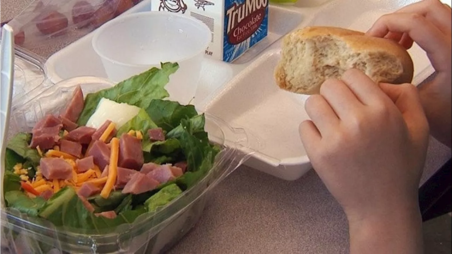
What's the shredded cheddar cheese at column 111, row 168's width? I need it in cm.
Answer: The shredded cheddar cheese at column 111, row 168: about 0.6 cm.
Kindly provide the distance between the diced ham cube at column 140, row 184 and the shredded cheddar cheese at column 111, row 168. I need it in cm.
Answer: Best guess: 2.6 cm.
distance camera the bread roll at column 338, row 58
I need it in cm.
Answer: 58.9 cm or so.
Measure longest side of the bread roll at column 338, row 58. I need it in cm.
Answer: Around 8.8 cm, longest side.
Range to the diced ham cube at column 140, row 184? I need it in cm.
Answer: Looks like 57.2 cm.
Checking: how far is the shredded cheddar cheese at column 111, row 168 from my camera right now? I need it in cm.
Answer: It's roughly 58.6 cm from the lens.
